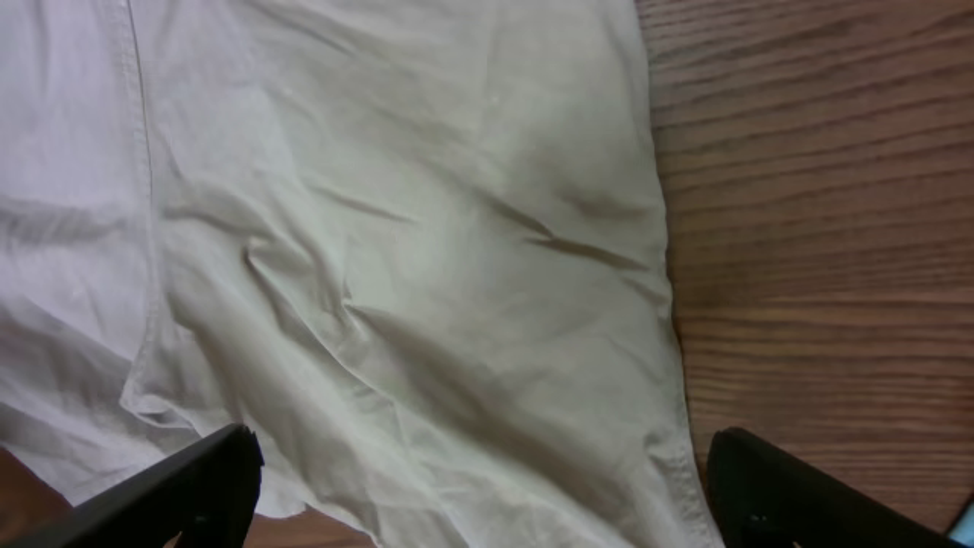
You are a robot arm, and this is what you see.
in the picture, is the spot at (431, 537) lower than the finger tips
yes
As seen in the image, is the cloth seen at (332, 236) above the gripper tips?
yes
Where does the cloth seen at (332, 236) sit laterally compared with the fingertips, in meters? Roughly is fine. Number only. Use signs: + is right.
-0.09
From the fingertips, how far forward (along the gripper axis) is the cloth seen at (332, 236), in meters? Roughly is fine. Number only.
0.19
